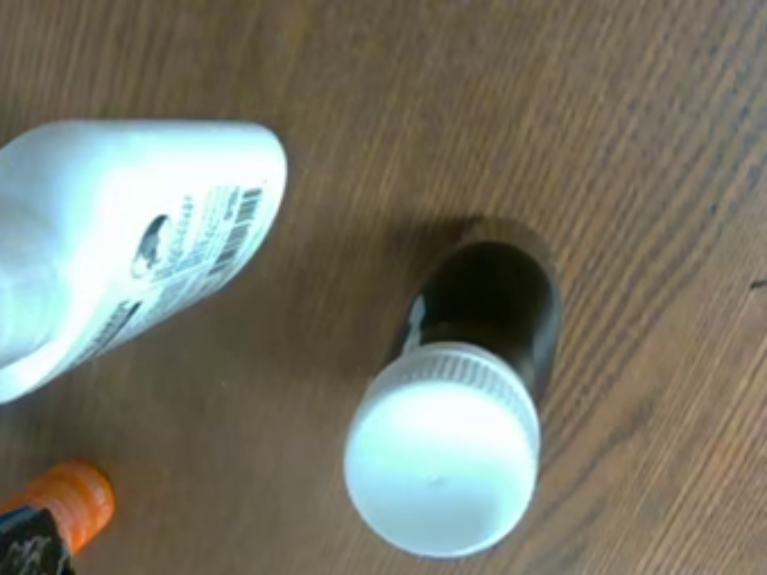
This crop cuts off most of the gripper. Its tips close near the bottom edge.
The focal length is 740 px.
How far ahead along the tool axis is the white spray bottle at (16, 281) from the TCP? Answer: 0.036 meters.
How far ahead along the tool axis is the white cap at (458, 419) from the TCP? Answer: 0.018 meters.
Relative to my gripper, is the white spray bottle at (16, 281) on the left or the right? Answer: Left.
